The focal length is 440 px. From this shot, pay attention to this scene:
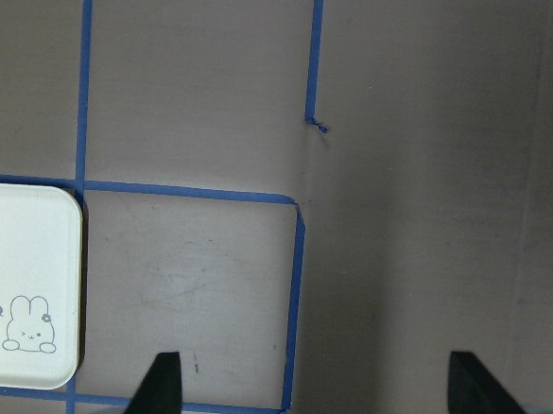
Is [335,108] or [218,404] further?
[218,404]

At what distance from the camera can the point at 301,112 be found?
1.517 feet

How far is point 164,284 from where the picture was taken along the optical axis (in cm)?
48.2

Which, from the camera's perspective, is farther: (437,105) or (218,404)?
(218,404)

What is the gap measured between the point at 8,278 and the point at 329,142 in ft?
1.243

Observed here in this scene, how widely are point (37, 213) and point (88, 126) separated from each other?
0.109 meters

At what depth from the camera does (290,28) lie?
456 mm

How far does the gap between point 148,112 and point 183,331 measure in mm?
240

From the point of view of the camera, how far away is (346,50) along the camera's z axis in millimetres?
456

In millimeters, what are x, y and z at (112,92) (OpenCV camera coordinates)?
(-173, -122, 466)

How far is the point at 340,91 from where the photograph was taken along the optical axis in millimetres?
460

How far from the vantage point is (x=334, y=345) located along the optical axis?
19.00 inches

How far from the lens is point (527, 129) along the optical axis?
458 millimetres

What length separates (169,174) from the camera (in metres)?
0.472

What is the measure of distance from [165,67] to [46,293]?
277 mm

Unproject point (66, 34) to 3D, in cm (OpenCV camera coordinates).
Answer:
(-22.0, -18.1, 46.2)

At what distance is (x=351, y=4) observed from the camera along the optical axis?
45.2 cm

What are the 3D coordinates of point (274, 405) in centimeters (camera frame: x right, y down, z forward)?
(-0.2, 22.2, 49.0)

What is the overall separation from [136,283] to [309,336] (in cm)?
19.8

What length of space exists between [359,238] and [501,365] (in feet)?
0.695
